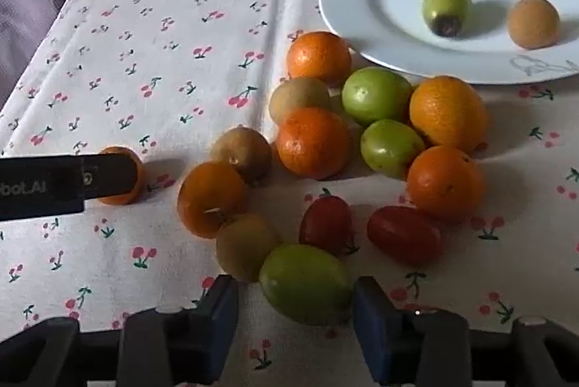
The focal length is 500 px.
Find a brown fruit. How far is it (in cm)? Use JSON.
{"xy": [240, 147], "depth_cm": 22.2}
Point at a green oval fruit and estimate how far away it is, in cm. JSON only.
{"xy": [304, 283], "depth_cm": 14.1}
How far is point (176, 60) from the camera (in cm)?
32.7
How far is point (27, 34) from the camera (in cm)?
59.1
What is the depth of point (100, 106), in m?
0.319
